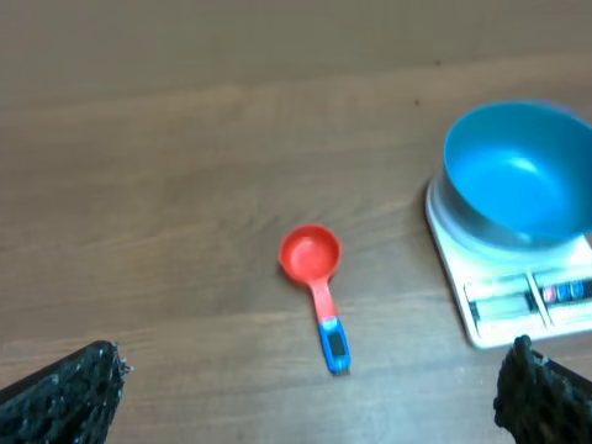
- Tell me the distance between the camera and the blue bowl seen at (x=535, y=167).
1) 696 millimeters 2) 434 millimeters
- 2
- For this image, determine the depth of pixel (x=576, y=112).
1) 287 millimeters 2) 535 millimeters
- 2
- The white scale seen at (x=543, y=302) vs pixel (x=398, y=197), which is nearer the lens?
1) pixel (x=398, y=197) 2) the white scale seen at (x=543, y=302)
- 2
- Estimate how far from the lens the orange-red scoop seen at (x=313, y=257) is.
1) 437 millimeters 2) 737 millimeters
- 1
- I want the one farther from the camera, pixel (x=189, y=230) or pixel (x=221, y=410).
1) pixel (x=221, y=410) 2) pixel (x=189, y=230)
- 2
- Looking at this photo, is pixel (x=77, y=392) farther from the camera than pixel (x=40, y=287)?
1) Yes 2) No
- 2
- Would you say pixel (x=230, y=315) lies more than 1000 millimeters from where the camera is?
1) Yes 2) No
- 2
